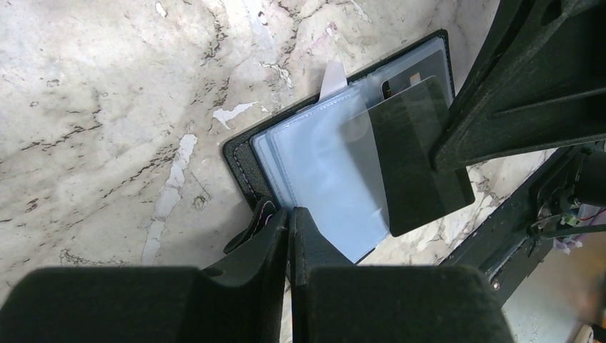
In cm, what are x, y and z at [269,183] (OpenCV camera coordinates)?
(-1.7, 0.4, 14.5)

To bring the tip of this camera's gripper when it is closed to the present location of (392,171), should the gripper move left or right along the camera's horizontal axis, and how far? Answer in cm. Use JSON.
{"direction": "right", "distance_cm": 5.5}

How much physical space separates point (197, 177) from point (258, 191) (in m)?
0.028

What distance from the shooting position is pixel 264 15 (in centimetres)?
13.2

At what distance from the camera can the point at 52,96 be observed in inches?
3.90

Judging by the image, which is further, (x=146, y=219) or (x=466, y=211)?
(x=466, y=211)

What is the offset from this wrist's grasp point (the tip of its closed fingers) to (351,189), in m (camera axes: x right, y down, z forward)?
(0.031, -0.011, 0.016)

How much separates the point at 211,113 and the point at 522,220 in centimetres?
34.2

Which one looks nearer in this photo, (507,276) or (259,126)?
(259,126)

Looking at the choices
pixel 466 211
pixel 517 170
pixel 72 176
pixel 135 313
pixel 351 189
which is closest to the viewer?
pixel 135 313

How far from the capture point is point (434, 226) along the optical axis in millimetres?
235

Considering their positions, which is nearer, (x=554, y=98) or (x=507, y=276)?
(x=554, y=98)

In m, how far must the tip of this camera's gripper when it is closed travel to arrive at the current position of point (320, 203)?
0.017

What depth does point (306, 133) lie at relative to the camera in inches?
5.69

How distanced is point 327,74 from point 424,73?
0.214 feet

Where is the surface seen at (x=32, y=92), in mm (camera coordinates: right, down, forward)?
(-86, -26, 96)

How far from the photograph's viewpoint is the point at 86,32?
0.330 ft

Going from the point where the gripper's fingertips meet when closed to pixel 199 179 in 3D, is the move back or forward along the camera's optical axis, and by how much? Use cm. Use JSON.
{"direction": "back", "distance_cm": 1.9}

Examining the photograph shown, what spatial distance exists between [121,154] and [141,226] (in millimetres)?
29

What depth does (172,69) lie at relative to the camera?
0.117 meters

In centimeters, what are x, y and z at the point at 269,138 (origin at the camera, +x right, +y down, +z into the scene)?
(-1.6, -1.6, 13.6)

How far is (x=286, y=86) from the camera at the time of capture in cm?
14.4

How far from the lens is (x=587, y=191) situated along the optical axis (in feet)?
1.104

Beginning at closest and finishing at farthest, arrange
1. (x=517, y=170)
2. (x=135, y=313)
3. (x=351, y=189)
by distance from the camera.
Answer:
(x=135, y=313) → (x=351, y=189) → (x=517, y=170)

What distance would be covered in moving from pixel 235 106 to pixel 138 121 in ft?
0.126

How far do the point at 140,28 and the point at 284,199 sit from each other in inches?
3.46

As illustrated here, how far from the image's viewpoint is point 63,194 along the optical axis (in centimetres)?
10.6
